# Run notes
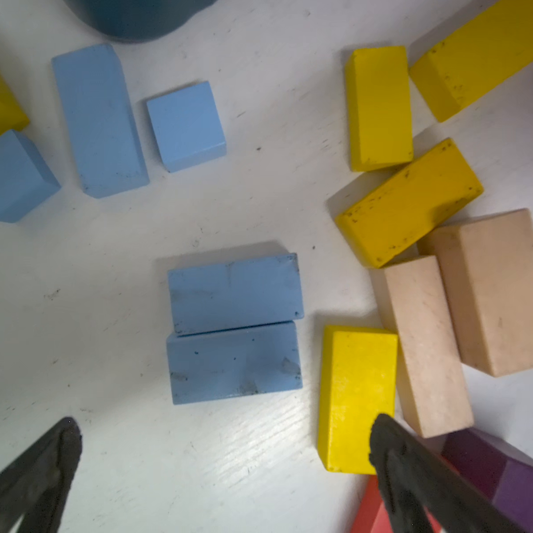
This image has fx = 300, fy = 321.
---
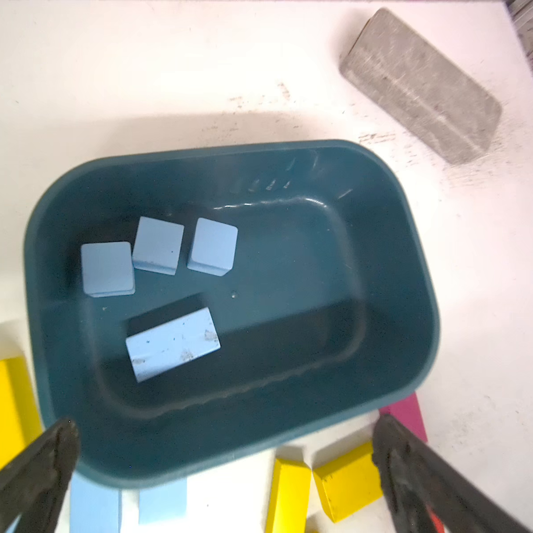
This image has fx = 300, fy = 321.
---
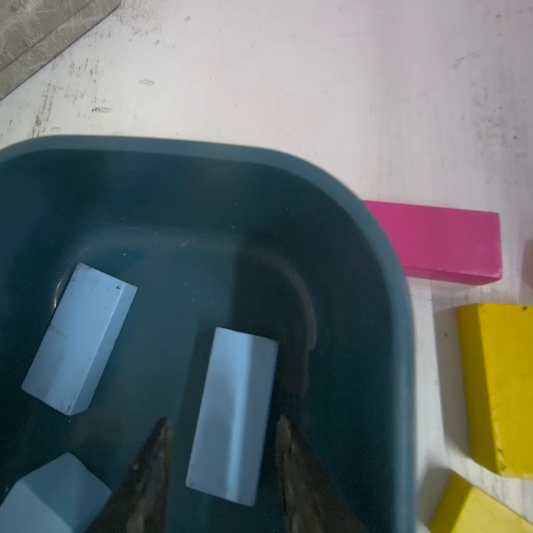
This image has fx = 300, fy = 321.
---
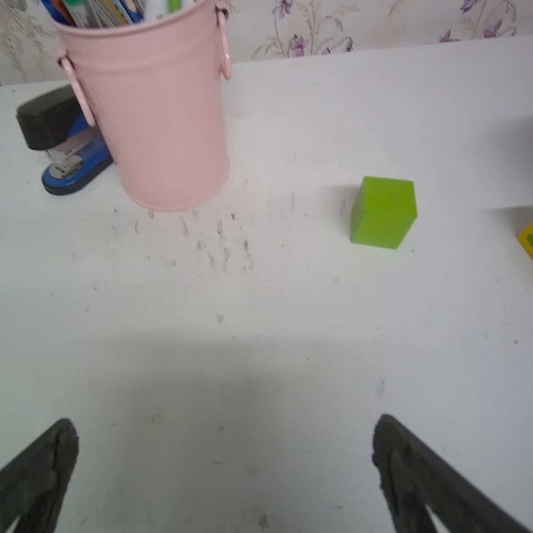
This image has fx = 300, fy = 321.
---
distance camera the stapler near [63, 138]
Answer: approximately 23 centimetres
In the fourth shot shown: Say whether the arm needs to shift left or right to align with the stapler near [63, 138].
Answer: left
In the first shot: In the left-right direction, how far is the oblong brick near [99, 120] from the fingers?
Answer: left 6 centimetres
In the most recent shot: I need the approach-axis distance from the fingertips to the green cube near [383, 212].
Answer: approximately 11 centimetres
